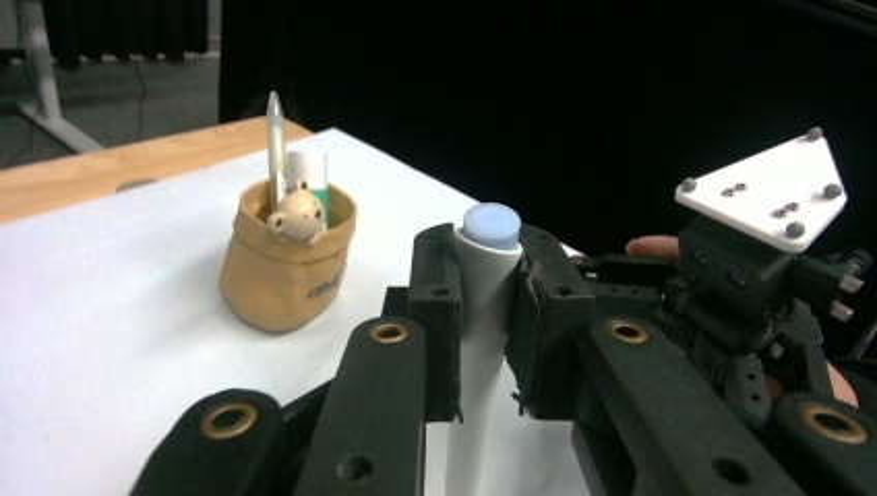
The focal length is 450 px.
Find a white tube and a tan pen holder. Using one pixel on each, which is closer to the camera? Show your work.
White tube: at (489, 249), depth ≈ 9.2 cm
Tan pen holder: at (282, 275), depth ≈ 27.0 cm
Depths: 9.2 < 27.0
Closer to the camera: white tube
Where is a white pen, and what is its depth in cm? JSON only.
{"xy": [276, 112], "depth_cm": 29.2}
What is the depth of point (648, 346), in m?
0.068
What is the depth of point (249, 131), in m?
0.554
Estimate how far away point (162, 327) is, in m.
0.274
